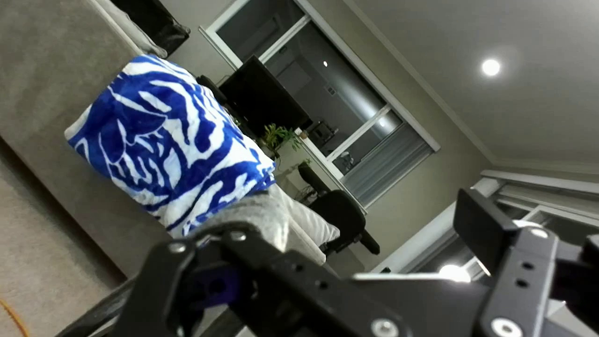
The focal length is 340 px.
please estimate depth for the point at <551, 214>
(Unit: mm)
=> 2671 mm
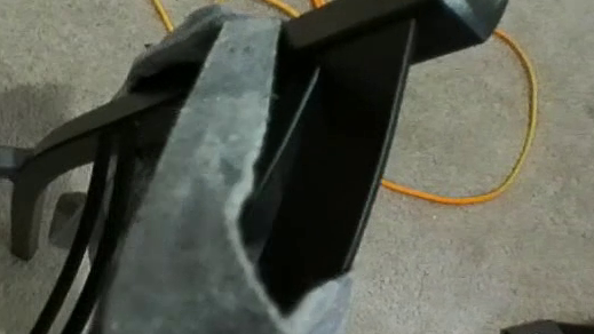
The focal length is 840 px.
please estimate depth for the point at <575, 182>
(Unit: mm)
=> 1442 mm
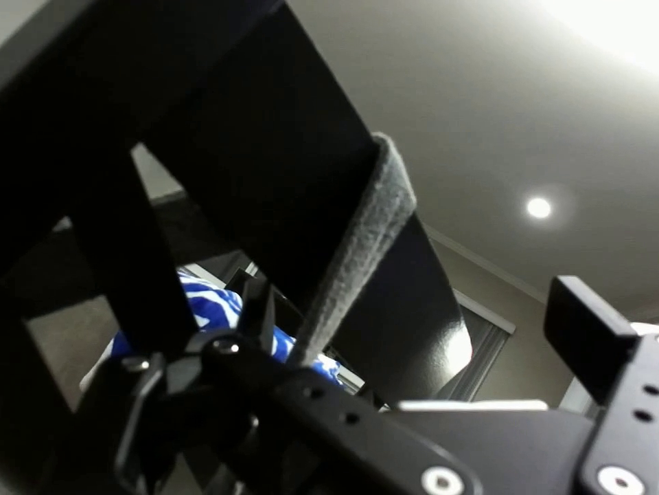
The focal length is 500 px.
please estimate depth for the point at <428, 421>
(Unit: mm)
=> 94 mm
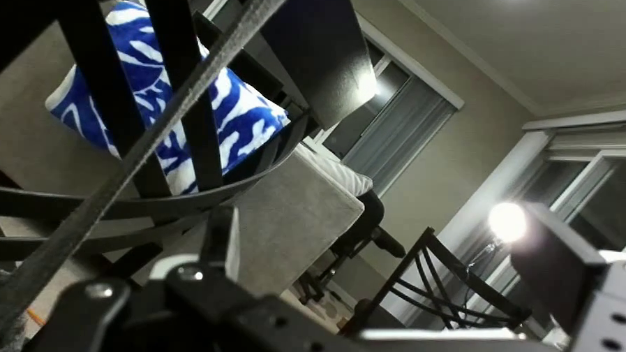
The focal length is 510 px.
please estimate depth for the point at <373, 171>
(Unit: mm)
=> 4670 mm
